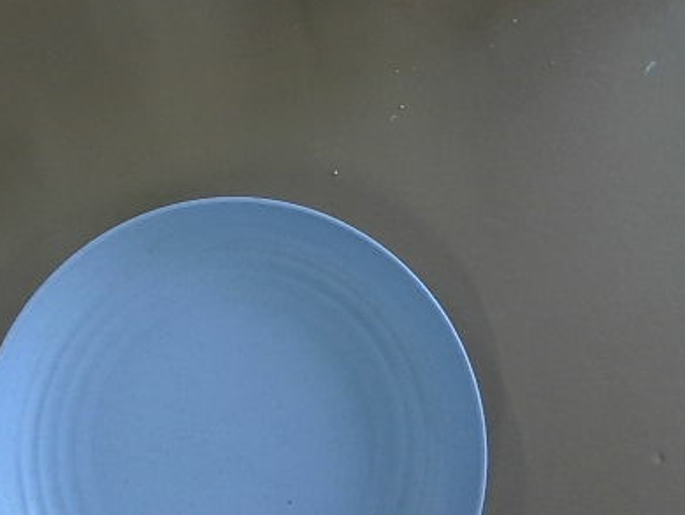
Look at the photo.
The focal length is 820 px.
The surface at (x=557, y=491): more than 700 millimeters from the lens or not?
a. No b. Yes
=> a
Estimate the real-world distance between the surface at (x=557, y=491) and the surface at (x=503, y=76).
a. 123 millimeters b. 345 millimeters c. 74 millimeters d. 206 millimeters
=> d
Quick one: depth of the surface at (x=109, y=345)?
a. 63 millimeters b. 380 millimeters c. 115 millimeters d. 209 millimeters
=> b
i need the depth for the surface at (x=67, y=225)
a. 391 millimeters b. 733 millimeters
=> a
How far is the surface at (x=160, y=313) from where the picture was taken?
a. 184 millimeters b. 385 millimeters c. 559 millimeters d. 266 millimeters
=> b
Tell me the distance from the camera to the surface at (x=241, y=275).
a. 182 millimeters b. 575 millimeters c. 267 millimeters d. 392 millimeters
=> d
If I drew a straight line from the surface at (x=67, y=225) to the surface at (x=459, y=111), how long would it be?
a. 796 millimeters b. 1567 millimeters c. 404 millimeters d. 205 millimeters
=> d
